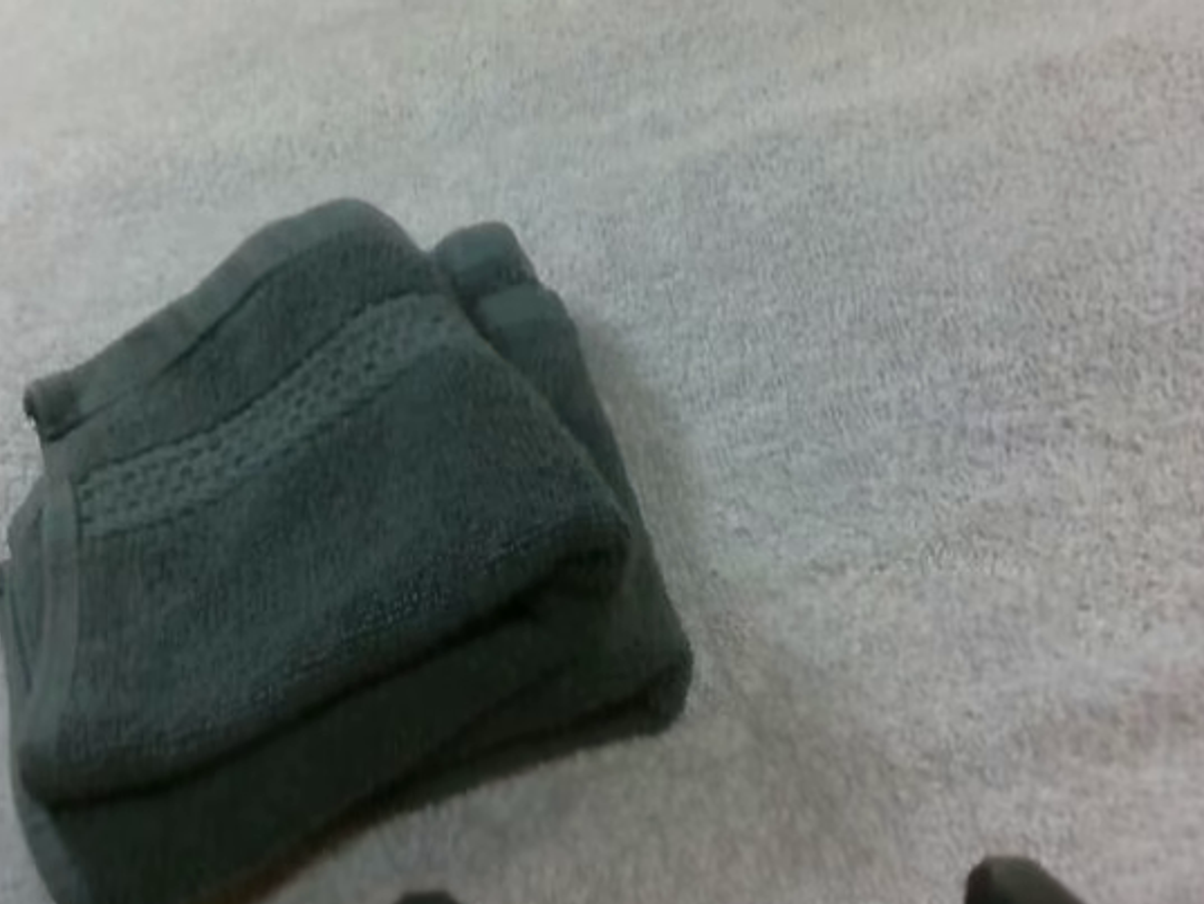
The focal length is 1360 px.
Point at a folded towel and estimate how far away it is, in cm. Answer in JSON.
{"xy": [319, 539], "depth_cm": 31.8}
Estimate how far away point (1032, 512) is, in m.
0.34
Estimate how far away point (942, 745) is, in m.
0.32
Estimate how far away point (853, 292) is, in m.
0.39
